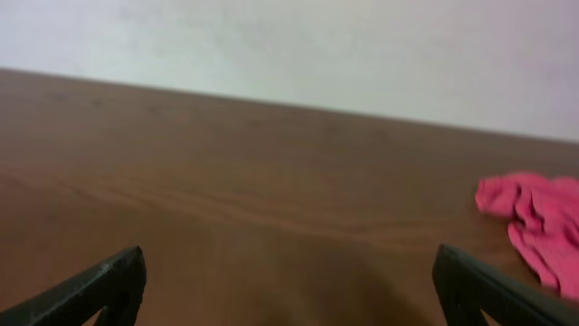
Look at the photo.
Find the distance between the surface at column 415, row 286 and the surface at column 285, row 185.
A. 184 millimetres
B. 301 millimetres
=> A
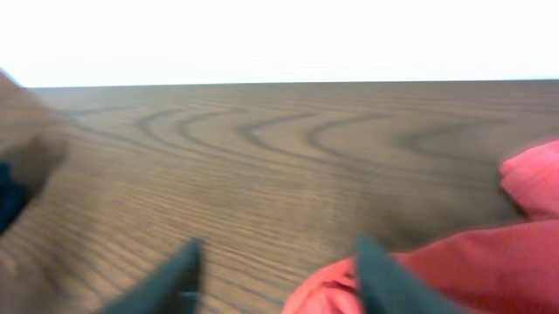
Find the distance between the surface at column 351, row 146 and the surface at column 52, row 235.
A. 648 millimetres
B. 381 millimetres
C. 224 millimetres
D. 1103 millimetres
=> B
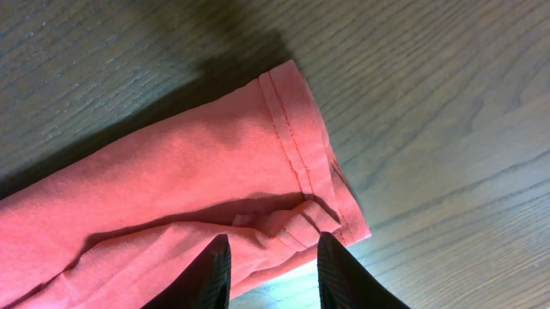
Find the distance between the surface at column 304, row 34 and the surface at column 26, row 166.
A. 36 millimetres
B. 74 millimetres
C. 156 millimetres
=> C
